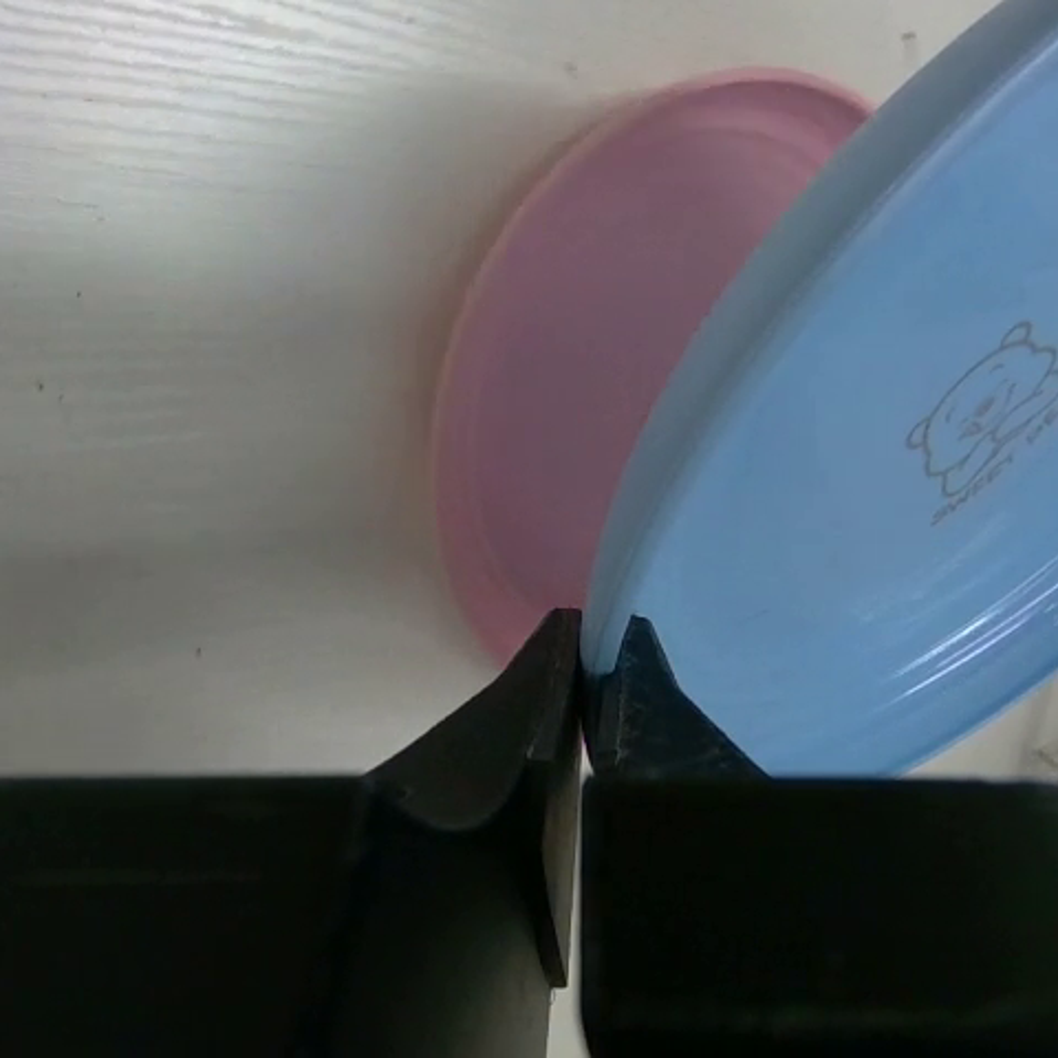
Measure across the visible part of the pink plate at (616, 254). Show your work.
True span ≈ 16.3 cm
Edge pixels: (450, 575), (744, 70)
Span in pixels = √((744 - 450)² + (575 - 70)²) = 584 px
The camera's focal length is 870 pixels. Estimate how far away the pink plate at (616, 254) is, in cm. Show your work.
Distance from the camera = focal length · true span / span in pixels = 870 · 16.3 / 584 = 24.3 cm
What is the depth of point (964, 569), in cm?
21.0
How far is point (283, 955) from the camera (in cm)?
3.5
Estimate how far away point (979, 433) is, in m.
0.177
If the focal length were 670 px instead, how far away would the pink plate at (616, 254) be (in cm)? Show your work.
Distance from the camera = focal length · true span / span in pixels = 670 · 16.3 / 584 = 18.7 cm
